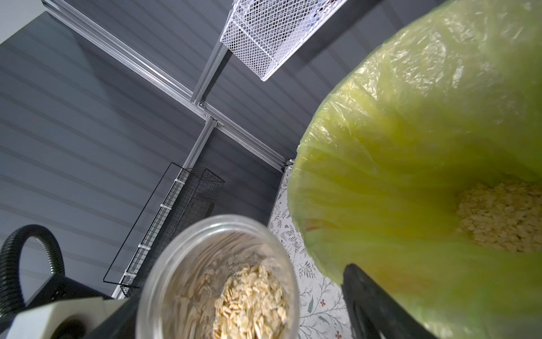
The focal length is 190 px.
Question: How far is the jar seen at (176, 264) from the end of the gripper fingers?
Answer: About 1.8 inches from the jar seen at (176, 264).

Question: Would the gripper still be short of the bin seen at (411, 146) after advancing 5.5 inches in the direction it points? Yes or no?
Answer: Yes.

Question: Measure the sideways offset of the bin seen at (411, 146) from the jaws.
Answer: Best guess: 7.7 inches right.

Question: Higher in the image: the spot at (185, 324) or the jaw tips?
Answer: The jaw tips are higher in the image.

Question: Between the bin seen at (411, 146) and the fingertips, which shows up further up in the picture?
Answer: The bin seen at (411, 146) is further up in the picture.

